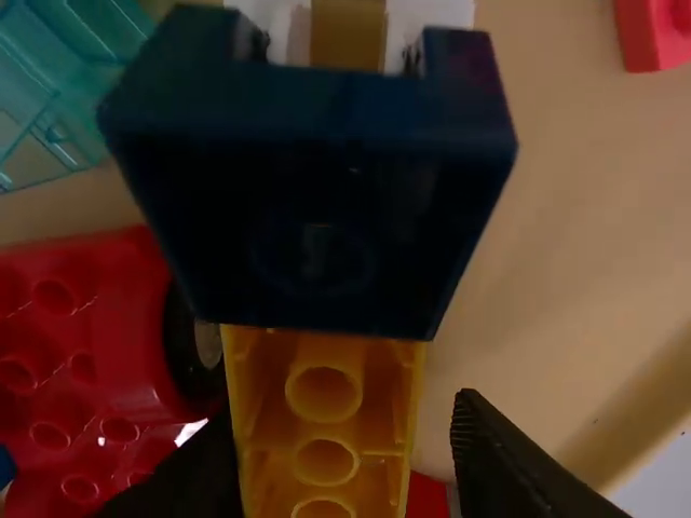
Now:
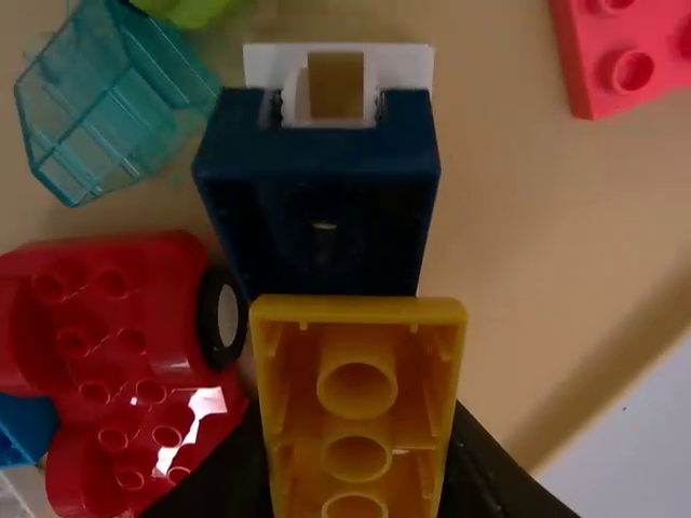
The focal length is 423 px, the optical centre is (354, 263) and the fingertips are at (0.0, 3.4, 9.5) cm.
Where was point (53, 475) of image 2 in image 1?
out of view
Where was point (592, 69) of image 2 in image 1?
[663, 5]
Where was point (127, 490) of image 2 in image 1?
out of view
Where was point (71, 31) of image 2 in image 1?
out of view
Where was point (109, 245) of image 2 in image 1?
[48, 250]
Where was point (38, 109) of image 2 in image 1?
out of view
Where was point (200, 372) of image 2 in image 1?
[172, 405]
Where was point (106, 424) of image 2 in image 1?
[70, 472]
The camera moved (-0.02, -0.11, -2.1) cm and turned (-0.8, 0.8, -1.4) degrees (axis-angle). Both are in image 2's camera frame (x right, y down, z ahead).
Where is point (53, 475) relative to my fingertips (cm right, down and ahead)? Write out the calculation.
Same point in image 1: out of view, so can't triangulate
Depth by eye ≈ 11.9 cm
Right of the camera ≈ -8.6 cm
Down from the camera ≈ 6.1 cm
Offset = (right, down, depth) - fingertips = (-8.6, 6.1, 11.9) - (0.0, 3.4, 9.5) = (-8.6, 2.7, 2.4) cm
Between the fingers? no
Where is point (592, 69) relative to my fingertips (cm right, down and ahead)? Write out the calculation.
Same point in image 1: (663, 5)
Lens distortion: small
With the camera's turn undone = (663, 5) rotated by (0.8, -0.8, 1.4) degrees = (663, 7)
Shift in x = 663 - 592 = 71 px
Pixels from centre = 663 - 354 = 309 px
Depth = (focal length * move right - pixels from centre * move ahead) / shift = (423 * (-0.02) - 309 * (-2.1)) / 71 = (-8.46 - (-648.9)) / 71 = 640.44 / 71 = 9.0 cm
Right of the camera = (x - centre x) * depth / focal length = (592 - 354) * 9.0 / 423 = 5.1 cm
Down from the camera = (y - centre y) * depth / focal length = (69 - 263) * 9.0 / 423 = -4.1 cm
Offset = (right, down, depth) - fingertips = (5.1, -4.1, 9.0) - (0.0, 3.4, 9.5) = (5.1, -7.5, -0.5) cm
Between the fingers? no
